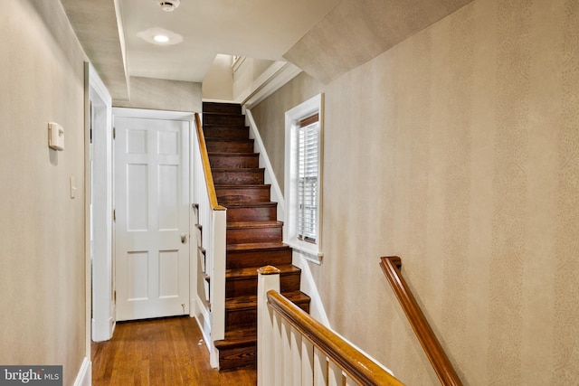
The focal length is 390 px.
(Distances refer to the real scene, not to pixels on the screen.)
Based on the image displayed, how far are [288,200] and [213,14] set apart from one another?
73.0 inches

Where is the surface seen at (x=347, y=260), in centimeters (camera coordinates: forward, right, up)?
(274, 41, -48)

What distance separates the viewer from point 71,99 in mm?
2064

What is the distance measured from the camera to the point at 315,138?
3.44 meters

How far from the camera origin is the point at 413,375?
6.68 feet

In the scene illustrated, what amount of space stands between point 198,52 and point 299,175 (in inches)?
55.1

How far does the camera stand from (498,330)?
1.55 meters

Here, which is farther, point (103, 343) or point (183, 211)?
point (183, 211)

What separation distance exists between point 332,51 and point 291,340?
1883 mm

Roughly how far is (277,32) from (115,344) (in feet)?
9.78

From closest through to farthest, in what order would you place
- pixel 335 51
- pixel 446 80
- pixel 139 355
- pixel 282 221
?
pixel 446 80 → pixel 335 51 → pixel 139 355 → pixel 282 221

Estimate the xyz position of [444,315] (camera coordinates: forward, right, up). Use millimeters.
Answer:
(1839, 735, -578)

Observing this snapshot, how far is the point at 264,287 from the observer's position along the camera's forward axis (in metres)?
1.95

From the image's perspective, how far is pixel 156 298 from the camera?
13.7ft

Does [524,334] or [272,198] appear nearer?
[524,334]

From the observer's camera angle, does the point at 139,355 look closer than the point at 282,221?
Yes

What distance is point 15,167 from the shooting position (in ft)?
4.04

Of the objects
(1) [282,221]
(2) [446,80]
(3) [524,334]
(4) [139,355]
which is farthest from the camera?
(1) [282,221]

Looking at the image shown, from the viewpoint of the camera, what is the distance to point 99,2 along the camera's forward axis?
1.79 meters

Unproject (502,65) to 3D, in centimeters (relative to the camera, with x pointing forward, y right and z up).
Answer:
(155, 85, 51)

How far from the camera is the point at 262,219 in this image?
414 cm

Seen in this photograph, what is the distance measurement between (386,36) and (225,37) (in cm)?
115

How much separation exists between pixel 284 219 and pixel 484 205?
7.94 ft
